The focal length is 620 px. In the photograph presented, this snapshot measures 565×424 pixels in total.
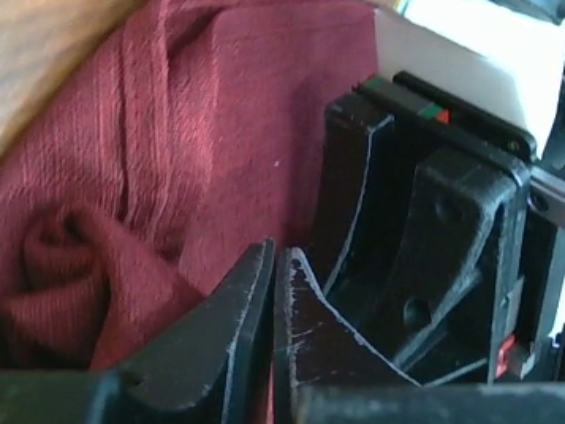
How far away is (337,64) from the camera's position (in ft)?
0.71

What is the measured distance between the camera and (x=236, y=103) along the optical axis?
0.17 m

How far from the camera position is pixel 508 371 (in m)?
0.20

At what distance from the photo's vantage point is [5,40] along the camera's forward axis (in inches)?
4.35

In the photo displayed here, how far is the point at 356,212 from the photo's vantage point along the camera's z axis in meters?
0.18

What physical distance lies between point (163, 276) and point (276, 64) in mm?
85

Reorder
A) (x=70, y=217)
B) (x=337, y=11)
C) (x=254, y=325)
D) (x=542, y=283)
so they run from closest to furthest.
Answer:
(x=254, y=325) → (x=70, y=217) → (x=542, y=283) → (x=337, y=11)

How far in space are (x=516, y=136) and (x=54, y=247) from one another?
0.11 m

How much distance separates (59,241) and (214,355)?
5.0 centimetres

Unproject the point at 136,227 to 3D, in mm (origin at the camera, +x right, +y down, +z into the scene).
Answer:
(-32, 3, 138)

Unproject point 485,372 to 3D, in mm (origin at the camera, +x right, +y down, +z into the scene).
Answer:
(58, 46, 179)

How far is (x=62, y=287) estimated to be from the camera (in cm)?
11.9

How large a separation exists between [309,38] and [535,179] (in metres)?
0.09

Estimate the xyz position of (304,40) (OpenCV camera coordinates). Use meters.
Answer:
(0.007, -0.056, 0.195)

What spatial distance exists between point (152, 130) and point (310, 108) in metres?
0.09

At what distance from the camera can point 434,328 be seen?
17.8 cm

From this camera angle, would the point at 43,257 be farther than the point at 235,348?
Yes

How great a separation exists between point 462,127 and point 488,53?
3.0 cm

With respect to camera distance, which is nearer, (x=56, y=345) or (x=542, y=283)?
(x=56, y=345)

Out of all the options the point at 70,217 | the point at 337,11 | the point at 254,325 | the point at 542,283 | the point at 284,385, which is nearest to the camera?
the point at 284,385

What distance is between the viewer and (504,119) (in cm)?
15.6

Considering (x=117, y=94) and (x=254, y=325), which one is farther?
(x=117, y=94)

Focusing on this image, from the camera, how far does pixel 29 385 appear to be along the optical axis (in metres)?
0.04
